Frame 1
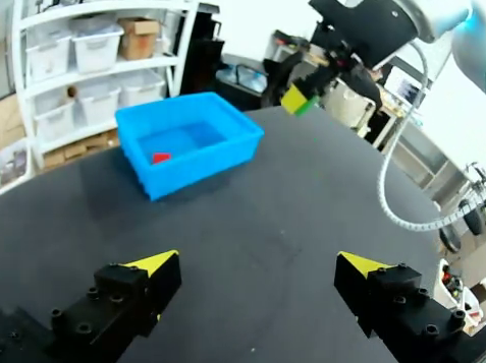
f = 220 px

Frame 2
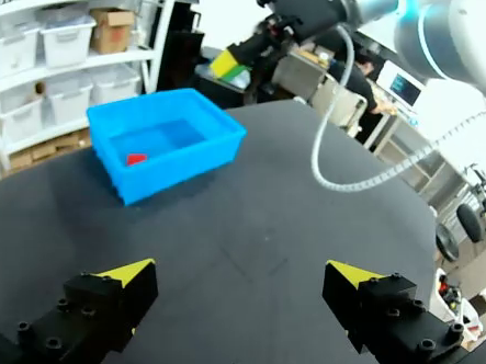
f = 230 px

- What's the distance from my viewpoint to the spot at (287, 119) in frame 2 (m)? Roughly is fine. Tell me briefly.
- The spot at (287, 119) in frame 2 sits about 0.7m away.
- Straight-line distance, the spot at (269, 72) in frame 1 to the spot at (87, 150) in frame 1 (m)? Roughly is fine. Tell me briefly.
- Somewhere around 1.8m.
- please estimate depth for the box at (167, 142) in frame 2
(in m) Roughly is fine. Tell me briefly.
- Around 0.4m.
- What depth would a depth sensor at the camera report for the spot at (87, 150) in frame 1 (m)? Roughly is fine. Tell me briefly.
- 1.2m or so.
